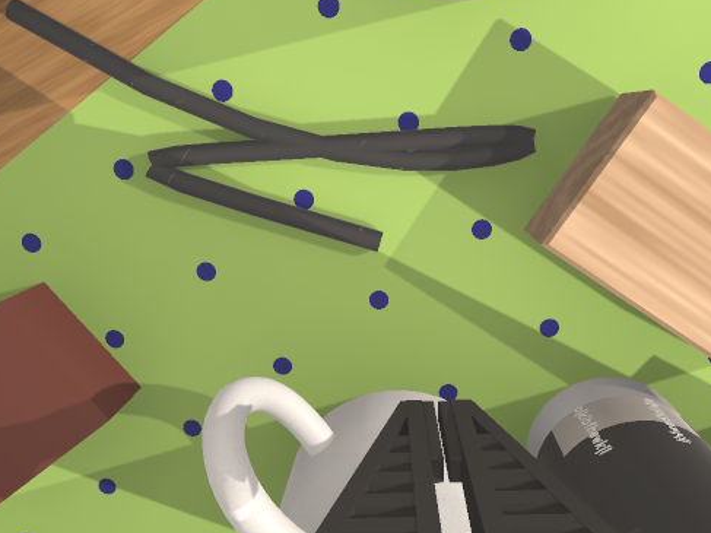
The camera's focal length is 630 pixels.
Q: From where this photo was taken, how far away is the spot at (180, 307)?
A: 21.1 cm
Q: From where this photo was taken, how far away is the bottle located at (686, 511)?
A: 13.4 cm
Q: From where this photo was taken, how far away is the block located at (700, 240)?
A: 16.6 cm
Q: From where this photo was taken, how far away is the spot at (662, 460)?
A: 15.4 cm
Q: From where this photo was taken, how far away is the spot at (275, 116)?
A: 19.5 cm
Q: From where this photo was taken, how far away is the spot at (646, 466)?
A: 15.4 cm
